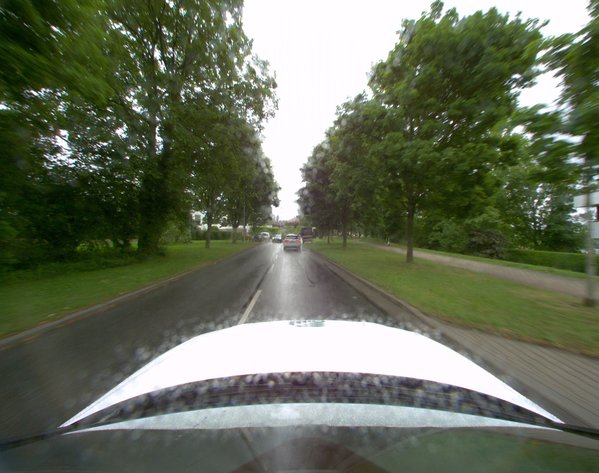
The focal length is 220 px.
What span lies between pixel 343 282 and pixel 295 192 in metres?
13.9

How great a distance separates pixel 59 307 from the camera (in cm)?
476

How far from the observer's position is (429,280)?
654 cm

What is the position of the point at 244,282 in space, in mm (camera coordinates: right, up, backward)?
(-1942, -1551, -7384)

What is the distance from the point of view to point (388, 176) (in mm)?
8750

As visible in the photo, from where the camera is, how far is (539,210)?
3298 centimetres

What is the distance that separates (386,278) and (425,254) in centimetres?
1254

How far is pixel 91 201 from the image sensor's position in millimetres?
11223

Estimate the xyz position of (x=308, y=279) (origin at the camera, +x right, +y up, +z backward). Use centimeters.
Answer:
(16, -154, -786)

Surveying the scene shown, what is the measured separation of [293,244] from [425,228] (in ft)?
71.7

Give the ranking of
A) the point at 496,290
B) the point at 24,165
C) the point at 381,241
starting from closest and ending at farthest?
the point at 496,290 < the point at 24,165 < the point at 381,241

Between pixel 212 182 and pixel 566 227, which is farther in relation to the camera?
pixel 566 227

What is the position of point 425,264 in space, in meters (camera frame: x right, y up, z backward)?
(5.77, -1.36, -10.60)

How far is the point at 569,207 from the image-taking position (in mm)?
26711

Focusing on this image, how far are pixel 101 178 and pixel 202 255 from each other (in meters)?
6.78

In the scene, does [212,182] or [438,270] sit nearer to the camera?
[438,270]

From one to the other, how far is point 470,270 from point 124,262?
1611cm

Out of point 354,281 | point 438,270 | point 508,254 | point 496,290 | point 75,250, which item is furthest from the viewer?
point 508,254

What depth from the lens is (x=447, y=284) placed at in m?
5.95

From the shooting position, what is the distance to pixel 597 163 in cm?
412

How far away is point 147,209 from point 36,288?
7.94 meters

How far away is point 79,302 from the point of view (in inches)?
196

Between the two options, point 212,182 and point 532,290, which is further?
point 212,182
